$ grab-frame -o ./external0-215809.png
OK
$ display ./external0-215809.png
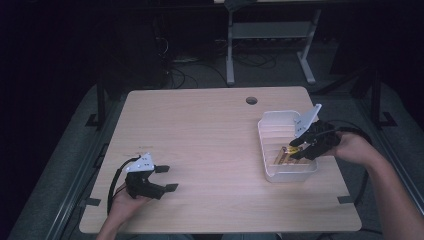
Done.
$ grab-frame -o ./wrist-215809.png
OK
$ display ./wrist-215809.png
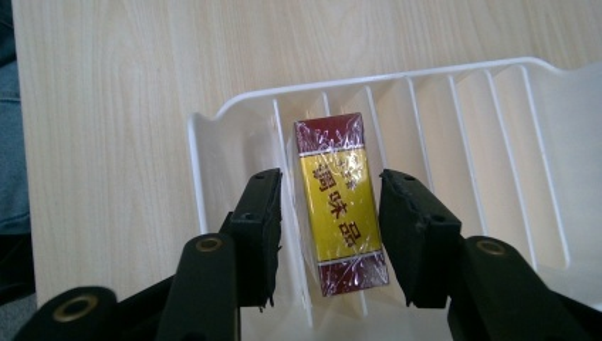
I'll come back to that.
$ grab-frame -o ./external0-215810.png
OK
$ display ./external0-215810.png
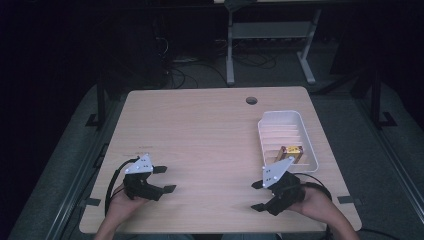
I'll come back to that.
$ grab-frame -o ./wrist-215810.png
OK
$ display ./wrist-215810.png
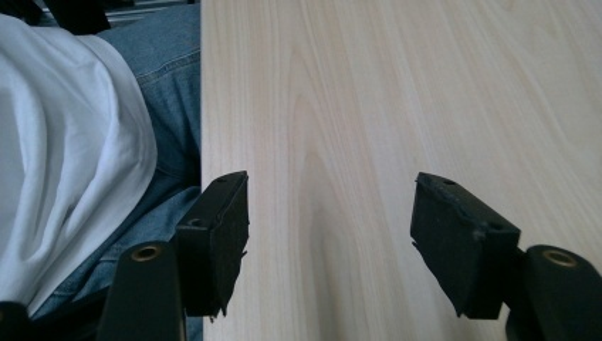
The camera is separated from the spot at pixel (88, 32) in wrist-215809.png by 9 inches.
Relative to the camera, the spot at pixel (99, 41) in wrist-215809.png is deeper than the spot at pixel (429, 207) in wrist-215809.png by 6 inches.
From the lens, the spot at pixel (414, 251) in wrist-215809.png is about 3 inches away.
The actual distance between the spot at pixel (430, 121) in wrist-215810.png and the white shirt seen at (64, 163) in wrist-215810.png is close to 11 inches.
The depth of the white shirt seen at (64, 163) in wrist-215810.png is 10 inches.
